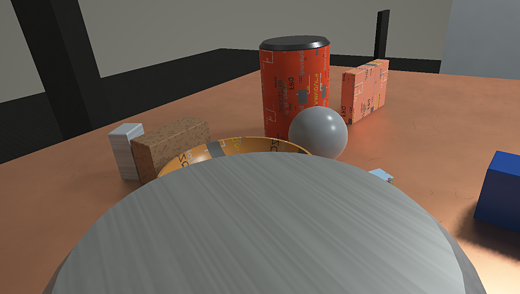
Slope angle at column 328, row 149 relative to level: 87°
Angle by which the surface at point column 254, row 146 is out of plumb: 29°
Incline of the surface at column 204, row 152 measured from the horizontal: 65°
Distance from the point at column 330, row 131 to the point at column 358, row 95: 13.3cm
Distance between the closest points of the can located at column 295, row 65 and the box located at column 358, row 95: 3.2cm
